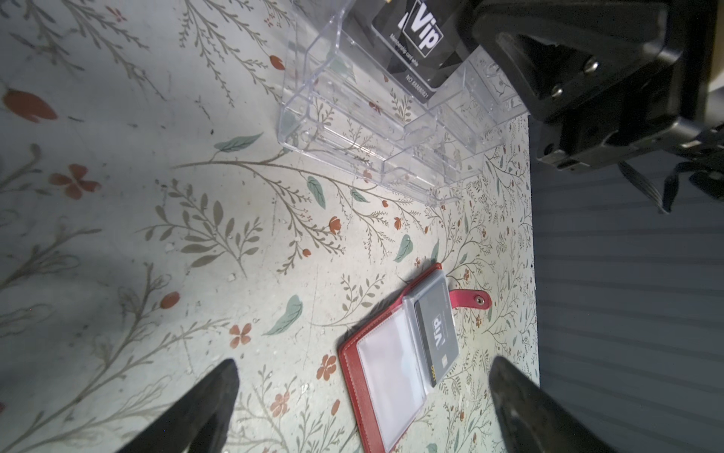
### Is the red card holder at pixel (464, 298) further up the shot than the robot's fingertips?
Yes.

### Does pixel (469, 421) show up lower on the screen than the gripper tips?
Yes.

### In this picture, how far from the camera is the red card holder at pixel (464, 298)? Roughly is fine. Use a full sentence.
The image puts the red card holder at a depth of 30 centimeters.

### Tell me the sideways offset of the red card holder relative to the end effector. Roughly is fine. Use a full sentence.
To line the gripper up with the red card holder, it needs to move 12 centimeters to the right.

